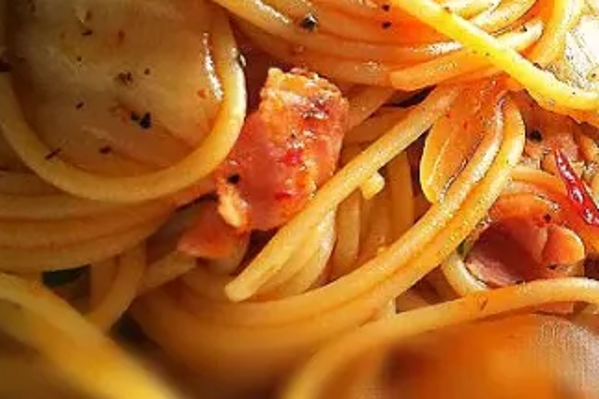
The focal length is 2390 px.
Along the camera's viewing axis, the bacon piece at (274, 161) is 33 centimeters out.
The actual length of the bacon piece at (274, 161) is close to 3 centimeters.
